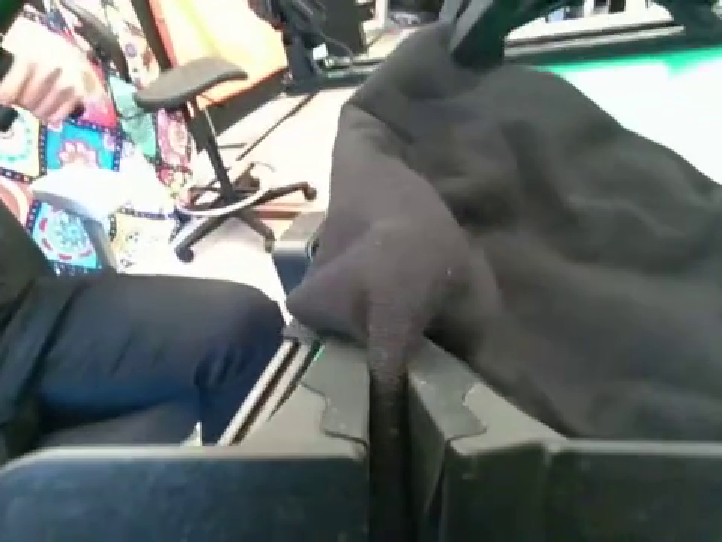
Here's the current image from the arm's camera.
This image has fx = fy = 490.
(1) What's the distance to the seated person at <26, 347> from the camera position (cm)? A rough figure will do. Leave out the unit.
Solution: 65
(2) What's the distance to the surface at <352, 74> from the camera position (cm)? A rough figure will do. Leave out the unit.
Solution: 68
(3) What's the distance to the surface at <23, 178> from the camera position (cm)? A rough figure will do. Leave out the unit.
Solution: 173
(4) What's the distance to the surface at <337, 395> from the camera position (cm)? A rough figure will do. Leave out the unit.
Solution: 7
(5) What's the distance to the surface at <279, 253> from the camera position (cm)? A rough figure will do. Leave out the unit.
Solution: 27
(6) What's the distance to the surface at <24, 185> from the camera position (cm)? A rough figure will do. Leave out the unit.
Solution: 174
